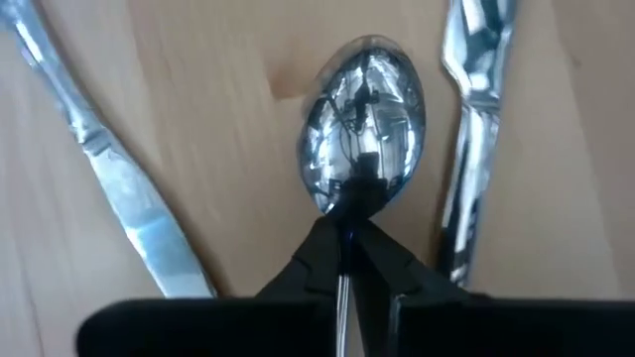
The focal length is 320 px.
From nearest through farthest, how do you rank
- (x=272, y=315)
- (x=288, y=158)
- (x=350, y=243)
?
(x=272, y=315) → (x=350, y=243) → (x=288, y=158)

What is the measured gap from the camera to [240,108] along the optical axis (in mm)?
115

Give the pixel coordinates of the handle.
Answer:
(342,297)

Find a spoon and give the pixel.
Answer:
[365, 124]

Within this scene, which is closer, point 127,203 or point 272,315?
point 272,315

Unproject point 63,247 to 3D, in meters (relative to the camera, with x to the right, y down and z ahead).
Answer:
(-0.100, 0.027, 0.127)

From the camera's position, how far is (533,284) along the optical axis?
0.101 m

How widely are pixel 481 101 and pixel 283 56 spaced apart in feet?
0.220

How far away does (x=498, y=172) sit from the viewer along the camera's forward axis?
10.2 centimetres

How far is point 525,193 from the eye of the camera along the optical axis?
0.101 metres

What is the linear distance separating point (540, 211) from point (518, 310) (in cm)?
8.2

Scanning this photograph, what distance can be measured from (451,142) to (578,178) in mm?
39

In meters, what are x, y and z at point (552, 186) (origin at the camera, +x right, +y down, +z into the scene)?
(0.073, 0.003, 0.100)

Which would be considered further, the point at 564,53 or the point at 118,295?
the point at 118,295

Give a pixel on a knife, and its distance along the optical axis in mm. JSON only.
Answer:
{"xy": [109, 169], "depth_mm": 119}

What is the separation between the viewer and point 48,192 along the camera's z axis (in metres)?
0.127

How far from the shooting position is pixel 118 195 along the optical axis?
0.119 m

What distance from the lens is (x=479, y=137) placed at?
0.101m

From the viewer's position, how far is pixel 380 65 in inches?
3.92

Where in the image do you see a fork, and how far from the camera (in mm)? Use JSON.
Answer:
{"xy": [476, 109], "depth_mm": 101}

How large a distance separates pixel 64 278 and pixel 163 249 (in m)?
0.048
